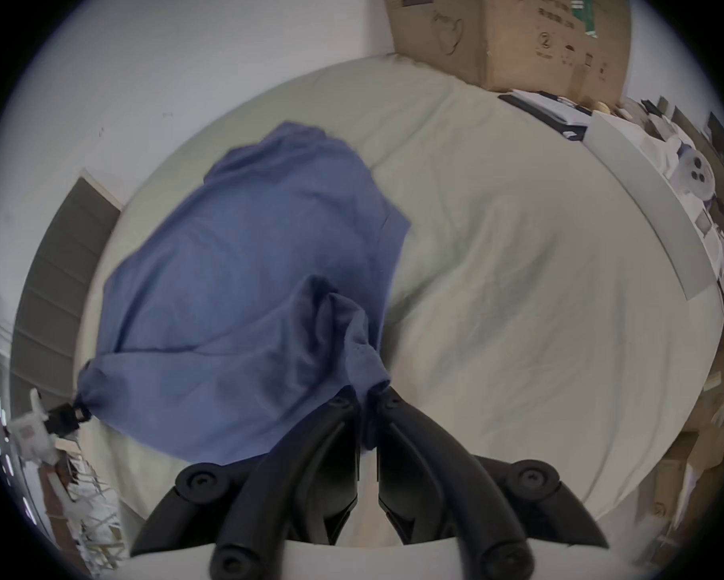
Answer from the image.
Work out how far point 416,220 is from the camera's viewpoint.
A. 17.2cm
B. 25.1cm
A
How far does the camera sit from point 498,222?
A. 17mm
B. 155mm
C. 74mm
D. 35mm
B
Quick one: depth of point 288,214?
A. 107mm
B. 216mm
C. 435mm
B
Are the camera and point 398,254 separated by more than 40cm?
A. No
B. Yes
A
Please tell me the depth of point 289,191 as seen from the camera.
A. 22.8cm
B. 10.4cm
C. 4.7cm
A
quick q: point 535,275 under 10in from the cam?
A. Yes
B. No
A
